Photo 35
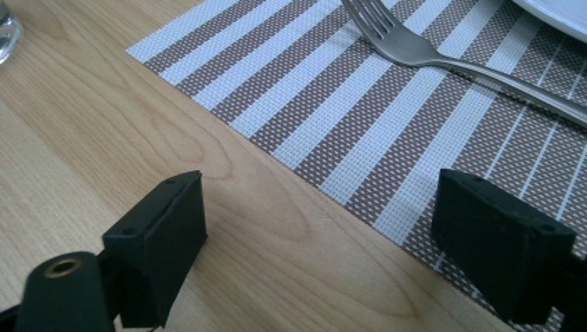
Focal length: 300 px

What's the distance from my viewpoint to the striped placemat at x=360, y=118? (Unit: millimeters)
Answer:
Around 126 mm.
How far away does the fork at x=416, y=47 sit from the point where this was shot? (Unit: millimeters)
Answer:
It's about 143 mm away.
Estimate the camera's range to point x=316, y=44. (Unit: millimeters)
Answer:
Roughly 148 mm from the viewpoint.
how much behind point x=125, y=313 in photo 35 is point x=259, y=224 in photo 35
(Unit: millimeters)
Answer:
About 41 mm.
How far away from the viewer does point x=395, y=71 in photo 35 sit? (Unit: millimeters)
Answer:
Roughly 139 mm.
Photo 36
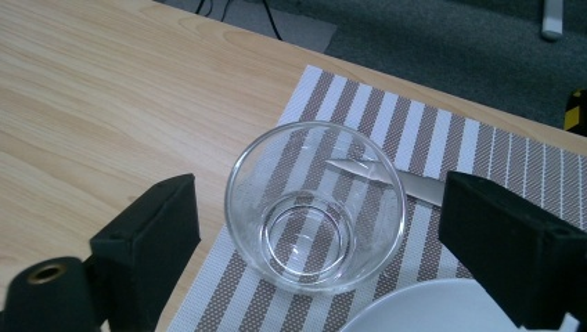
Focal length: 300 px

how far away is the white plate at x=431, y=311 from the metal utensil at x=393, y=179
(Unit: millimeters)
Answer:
Roughly 93 mm in a straight line.
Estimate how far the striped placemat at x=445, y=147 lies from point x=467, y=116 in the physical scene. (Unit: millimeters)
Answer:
About 39 mm, straight-line.
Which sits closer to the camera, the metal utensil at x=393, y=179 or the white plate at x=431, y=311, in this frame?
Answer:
Going with the metal utensil.
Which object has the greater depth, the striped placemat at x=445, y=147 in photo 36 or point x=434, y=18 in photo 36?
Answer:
Point x=434, y=18 in photo 36 is more distant.
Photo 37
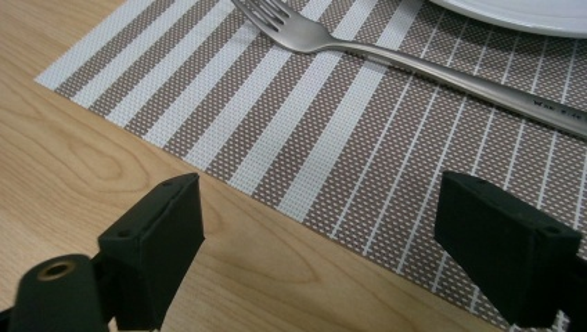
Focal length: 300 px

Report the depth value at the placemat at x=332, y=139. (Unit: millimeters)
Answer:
I'd estimate 129 mm.
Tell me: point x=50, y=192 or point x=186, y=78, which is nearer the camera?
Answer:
The nearer one is point x=50, y=192.
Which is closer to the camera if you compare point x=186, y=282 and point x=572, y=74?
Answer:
point x=186, y=282
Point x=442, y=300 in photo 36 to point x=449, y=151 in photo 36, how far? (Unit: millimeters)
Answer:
Roughly 113 mm.
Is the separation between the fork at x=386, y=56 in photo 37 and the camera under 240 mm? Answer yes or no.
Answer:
yes
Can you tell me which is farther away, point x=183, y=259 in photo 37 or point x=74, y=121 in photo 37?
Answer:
Point x=74, y=121 in photo 37 lies farther out.
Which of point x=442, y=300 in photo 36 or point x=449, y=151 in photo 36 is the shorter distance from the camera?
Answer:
Point x=442, y=300 in photo 36 is closer.
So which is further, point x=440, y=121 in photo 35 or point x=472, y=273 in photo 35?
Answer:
I think point x=440, y=121 in photo 35.
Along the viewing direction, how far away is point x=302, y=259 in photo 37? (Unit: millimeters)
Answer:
Depth: 109 mm.
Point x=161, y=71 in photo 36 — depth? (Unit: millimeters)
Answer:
About 259 mm from the camera.
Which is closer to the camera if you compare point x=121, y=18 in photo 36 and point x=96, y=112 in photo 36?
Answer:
Point x=96, y=112 in photo 36 sits closer.
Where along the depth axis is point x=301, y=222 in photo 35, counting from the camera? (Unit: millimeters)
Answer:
Maybe 104 mm.
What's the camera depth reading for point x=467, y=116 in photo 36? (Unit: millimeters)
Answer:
About 246 mm.
